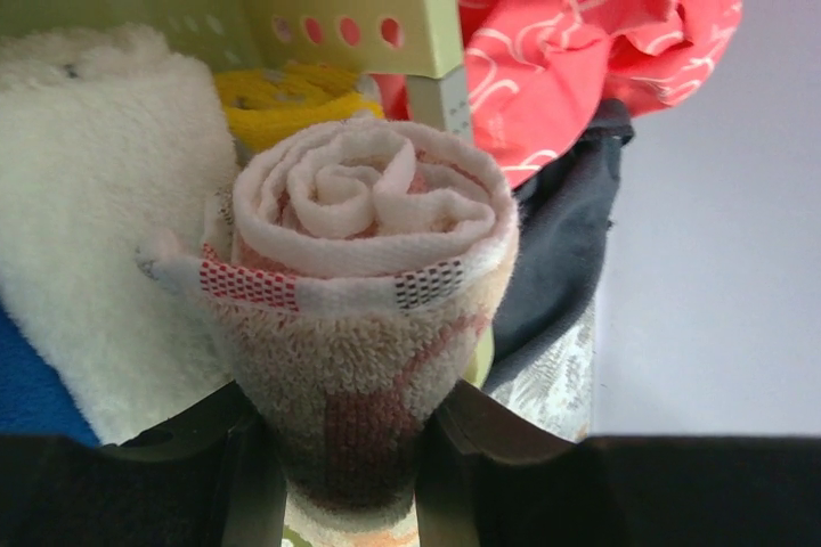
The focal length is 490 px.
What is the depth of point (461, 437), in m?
0.072
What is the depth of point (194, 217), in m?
0.114
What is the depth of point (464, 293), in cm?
7.6
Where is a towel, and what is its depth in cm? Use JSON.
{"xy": [347, 272], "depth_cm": 7.4}
